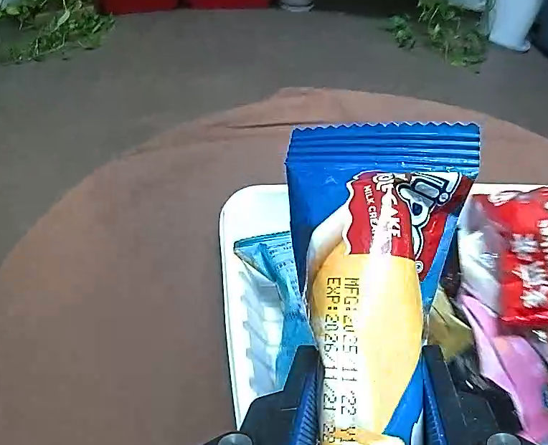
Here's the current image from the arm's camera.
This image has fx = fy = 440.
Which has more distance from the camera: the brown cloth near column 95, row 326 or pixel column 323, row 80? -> That would be pixel column 323, row 80.
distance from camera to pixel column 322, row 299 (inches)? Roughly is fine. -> The depth is 4 inches.
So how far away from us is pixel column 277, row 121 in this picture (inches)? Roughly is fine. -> Close to 16 inches.
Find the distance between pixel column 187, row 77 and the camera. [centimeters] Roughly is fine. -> The depth is 147 centimeters.
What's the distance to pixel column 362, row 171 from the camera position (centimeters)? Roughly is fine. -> That's 12 centimeters.
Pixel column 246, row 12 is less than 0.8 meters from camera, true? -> Nope.
